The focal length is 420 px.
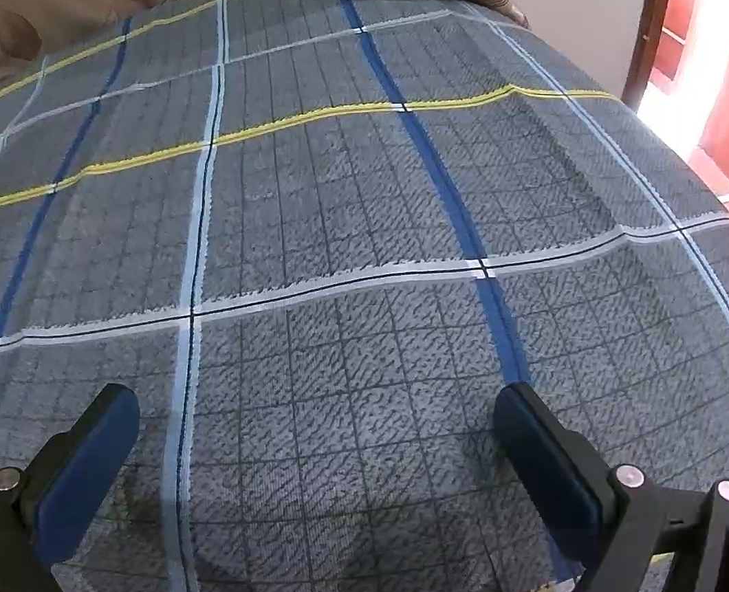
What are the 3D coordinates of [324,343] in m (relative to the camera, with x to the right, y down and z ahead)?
(-0.012, 0.015, 0.130)

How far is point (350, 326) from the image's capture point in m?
0.13

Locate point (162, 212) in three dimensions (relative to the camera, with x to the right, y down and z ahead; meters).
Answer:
(-0.091, -0.037, 0.173)

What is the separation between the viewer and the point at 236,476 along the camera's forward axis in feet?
0.35

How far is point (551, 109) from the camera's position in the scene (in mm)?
201

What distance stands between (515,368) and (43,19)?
0.52m

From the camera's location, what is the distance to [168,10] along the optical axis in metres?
0.31

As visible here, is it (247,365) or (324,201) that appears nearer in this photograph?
(247,365)

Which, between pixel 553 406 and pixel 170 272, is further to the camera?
pixel 170 272

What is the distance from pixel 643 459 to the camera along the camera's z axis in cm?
10.0

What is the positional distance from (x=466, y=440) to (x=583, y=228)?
99 millimetres

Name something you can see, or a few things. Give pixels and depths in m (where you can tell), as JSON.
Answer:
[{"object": "doorway", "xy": [690, 4]}, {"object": "plaid bedsheet", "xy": [353, 224], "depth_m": 0.158}]

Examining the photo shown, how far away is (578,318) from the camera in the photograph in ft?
0.43

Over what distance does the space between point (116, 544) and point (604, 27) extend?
2.530 ft

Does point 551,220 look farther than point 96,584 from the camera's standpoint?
Yes

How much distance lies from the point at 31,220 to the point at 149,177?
7.8 cm

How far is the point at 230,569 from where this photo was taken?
0.297ft

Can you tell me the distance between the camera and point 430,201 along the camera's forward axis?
6.45 inches
